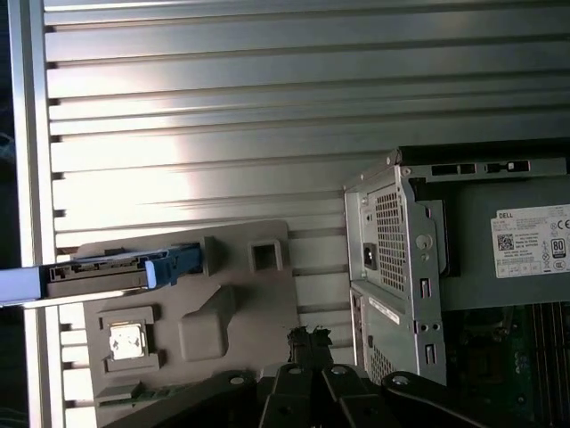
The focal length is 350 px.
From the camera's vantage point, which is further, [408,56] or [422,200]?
[408,56]

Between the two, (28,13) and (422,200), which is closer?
(422,200)

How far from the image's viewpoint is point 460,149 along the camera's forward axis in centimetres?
20.9

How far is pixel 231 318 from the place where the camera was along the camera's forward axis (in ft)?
1.082

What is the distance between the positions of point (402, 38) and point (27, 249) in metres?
0.456

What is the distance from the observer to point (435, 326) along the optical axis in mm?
202

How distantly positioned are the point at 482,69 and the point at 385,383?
39.4 cm

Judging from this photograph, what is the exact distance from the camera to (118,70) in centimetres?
37.2

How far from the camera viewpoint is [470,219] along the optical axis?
21.9cm

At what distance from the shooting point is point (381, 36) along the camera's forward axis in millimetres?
380

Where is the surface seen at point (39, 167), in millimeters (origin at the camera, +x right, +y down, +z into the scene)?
(-258, -54, 367)

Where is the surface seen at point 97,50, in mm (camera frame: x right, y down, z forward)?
(-200, -179, 372)

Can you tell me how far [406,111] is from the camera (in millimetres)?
379

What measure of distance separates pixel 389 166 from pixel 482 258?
8.1cm

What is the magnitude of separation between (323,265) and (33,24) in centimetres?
39.9

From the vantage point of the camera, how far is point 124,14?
1.228 feet

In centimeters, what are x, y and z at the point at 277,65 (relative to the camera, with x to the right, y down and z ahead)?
(-0.8, -16.4, 37.7)

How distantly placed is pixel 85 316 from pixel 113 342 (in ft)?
0.143

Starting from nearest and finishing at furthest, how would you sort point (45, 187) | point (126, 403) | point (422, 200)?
point (422, 200)
point (126, 403)
point (45, 187)

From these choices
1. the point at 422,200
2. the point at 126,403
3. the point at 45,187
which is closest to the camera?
the point at 422,200

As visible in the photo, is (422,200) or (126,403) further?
(126,403)

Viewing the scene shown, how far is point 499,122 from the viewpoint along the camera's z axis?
381 mm

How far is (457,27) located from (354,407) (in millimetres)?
426
